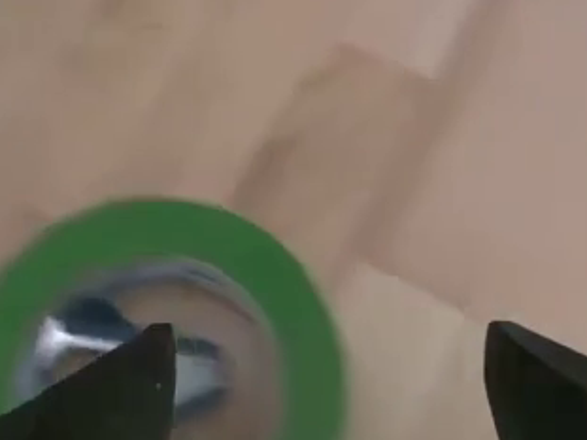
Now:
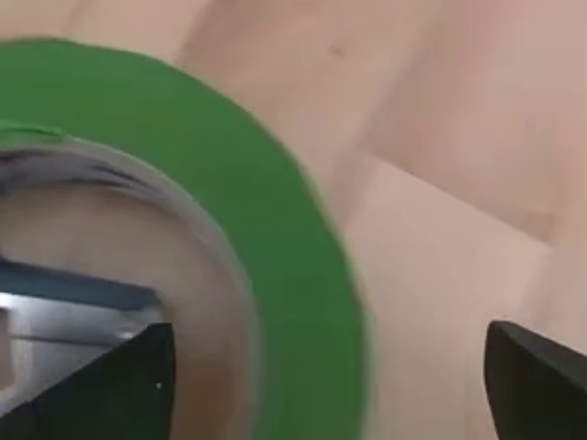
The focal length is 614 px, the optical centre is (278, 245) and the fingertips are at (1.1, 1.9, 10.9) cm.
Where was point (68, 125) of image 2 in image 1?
[168, 247]
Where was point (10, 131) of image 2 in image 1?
[135, 251]
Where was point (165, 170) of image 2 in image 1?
[223, 270]
